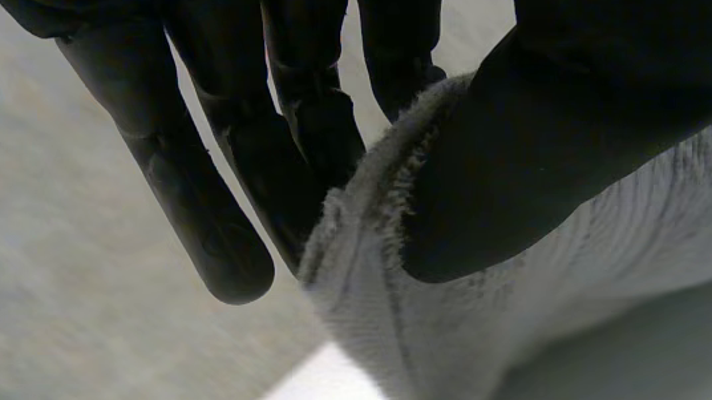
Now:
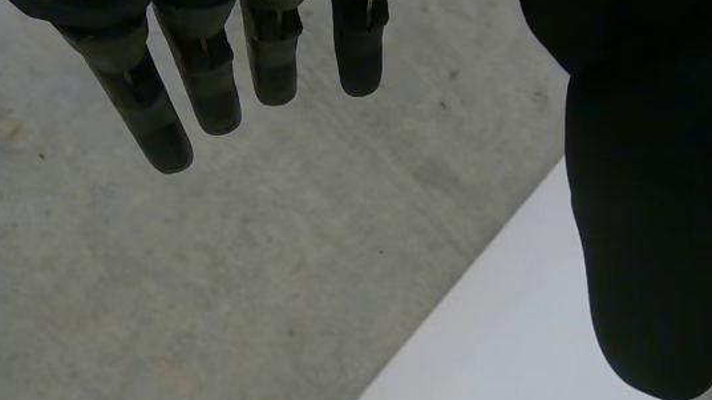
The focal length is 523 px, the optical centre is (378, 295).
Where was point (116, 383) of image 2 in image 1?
[153, 299]
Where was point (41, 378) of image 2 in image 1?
[100, 287]
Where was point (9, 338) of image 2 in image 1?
[80, 255]
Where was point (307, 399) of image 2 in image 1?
[294, 332]
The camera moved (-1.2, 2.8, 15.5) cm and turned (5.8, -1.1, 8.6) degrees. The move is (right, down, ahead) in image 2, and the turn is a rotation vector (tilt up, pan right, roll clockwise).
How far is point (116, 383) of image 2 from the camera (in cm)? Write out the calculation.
Match in image 1: (153, 299)
Lens distortion: small
With the camera's turn undone = (153, 299) rotated by (-5.8, 1.1, -8.6) degrees = (170, 385)
Disparity in x = 170 − 116 = 54 px
Pixels from centre = 170 − 378 = -208 px
Depth = (focal length × move right − pixels from centre × move ahead) ÷ disparity = (523 × (-1.2) − (-208) × 15.5) ÷ 54 = (-627.6 − (-3224)) ÷ 54 = 2596.4 ÷ 54 = 48.1 cm
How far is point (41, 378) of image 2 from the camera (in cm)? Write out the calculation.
Match in image 1: (100, 287)
Lens distortion: small
With the camera's turn undone = (100, 287) rotated by (-5.8, 1.1, -8.6) degrees = (117, 381)
Disparity in x = 117 − 41 = 76 px
Pixels from centre = 117 − 378 = -261 px
Depth = (focal length × move right − pixels from centre × move ahead) ÷ disparity = (523 × (-1.2) − (-261) × 15.5) ÷ 76 = (-627.6 − (-4045.5)) ÷ 76 = 3417.9 ÷ 76 = 45.0 cm
